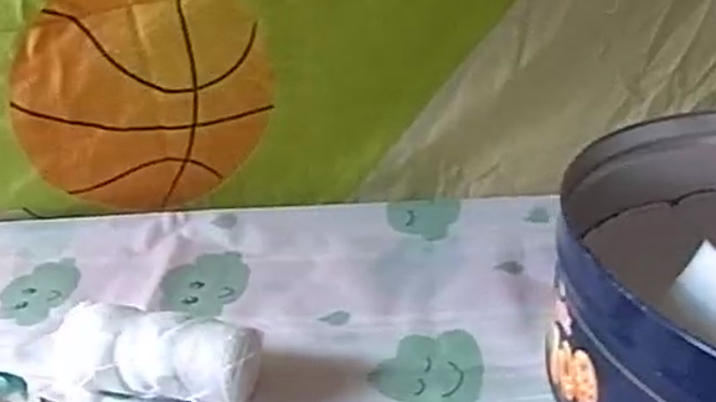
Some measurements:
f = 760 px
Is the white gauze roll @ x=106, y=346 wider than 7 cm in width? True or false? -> false
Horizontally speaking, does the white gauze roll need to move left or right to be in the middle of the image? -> right
